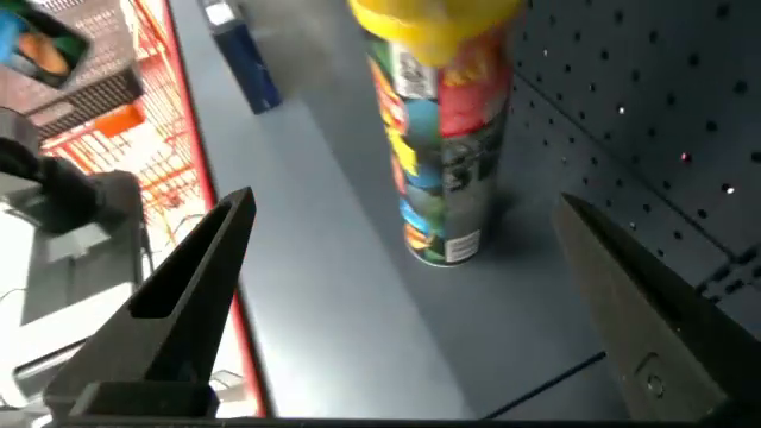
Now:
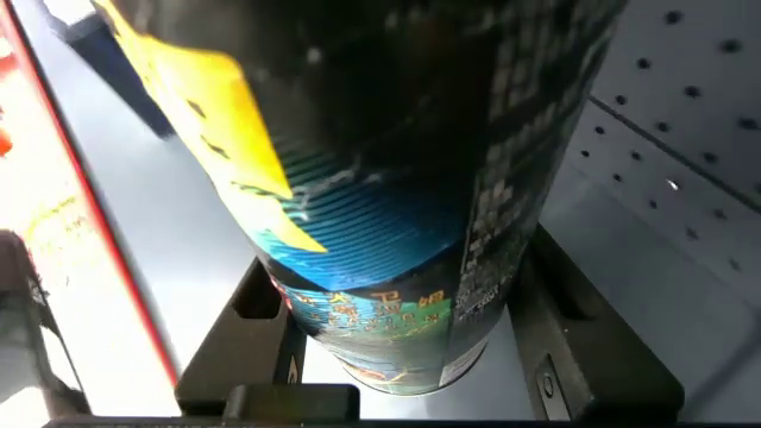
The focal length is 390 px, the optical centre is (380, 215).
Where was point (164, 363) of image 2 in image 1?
hidden
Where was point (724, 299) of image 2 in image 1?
hidden
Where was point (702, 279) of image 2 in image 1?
hidden
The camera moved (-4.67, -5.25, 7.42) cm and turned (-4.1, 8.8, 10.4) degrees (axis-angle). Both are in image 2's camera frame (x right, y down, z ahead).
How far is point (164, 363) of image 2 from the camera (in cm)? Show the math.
In image 1: hidden, so can't triangulate
Depth ≈ 25.6 cm
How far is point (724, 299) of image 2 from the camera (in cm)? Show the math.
In image 1: hidden, so can't triangulate
Depth ≈ 23.4 cm
